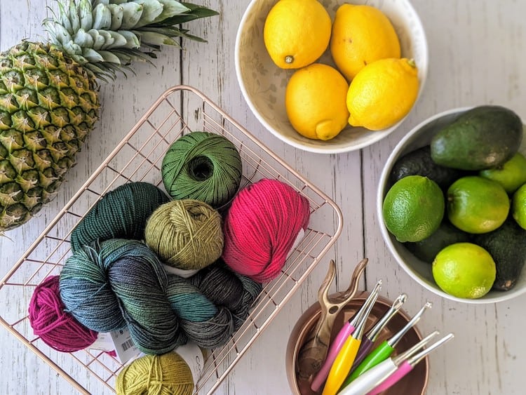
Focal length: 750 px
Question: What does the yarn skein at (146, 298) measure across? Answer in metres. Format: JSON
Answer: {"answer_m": 0.088}

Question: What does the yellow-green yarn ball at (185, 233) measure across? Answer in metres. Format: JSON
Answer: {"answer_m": 0.078}

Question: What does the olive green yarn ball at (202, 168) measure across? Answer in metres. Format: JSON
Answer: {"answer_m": 0.082}

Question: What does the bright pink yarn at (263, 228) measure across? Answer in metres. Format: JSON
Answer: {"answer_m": 0.073}

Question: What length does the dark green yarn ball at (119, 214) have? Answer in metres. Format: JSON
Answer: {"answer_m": 0.106}

